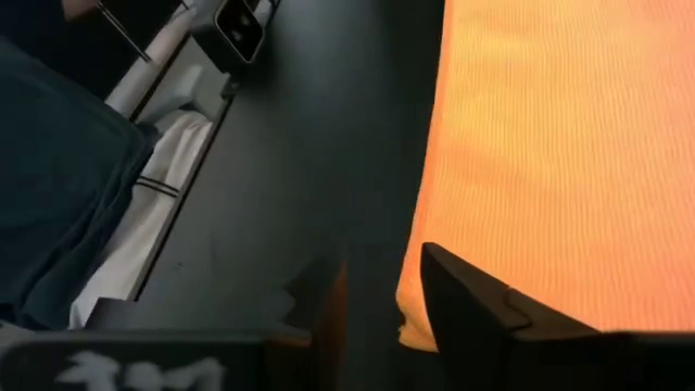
Is it the case that the surface at (156,37) is closer to the camera than the surface at (91,215)? (yes/no)
=> No
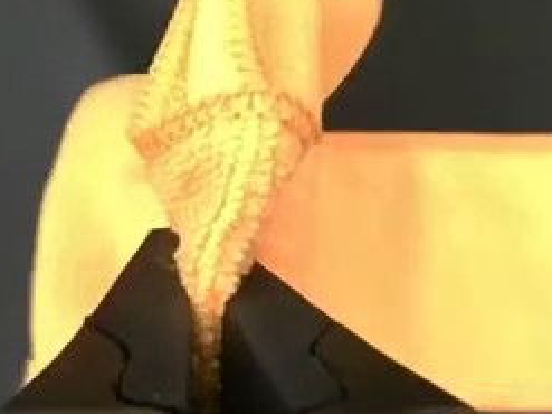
Is it the case that the surface at (374,108) is closer to the camera than the surface at (246,316)? (yes/no)
=> No
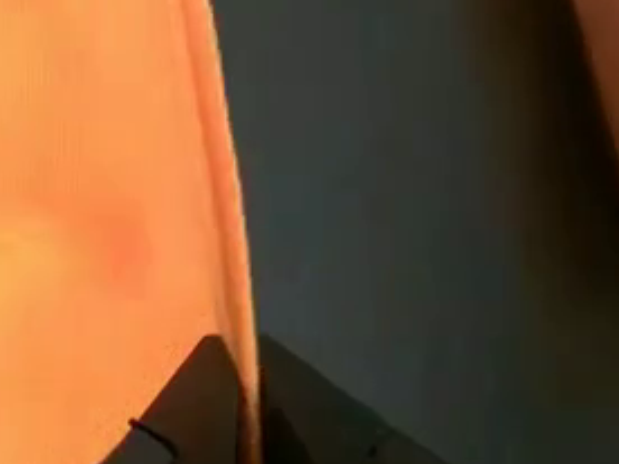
Is it the case that the surface at (333,23) is closer to the camera than the surface at (209,444)? (yes/no)
=> No
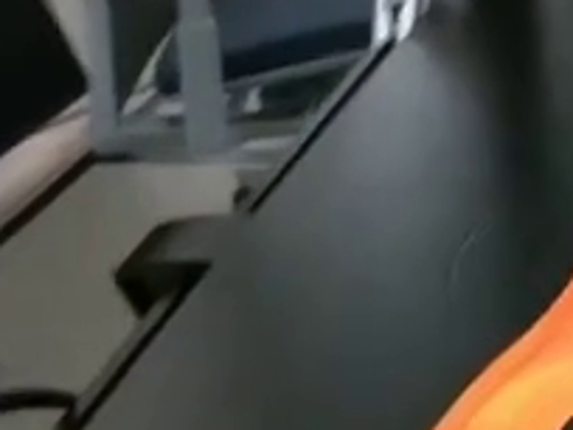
Is it the case that the surface at (43,251) is closer to the camera than the surface at (346,9)? (yes/no)
=> No
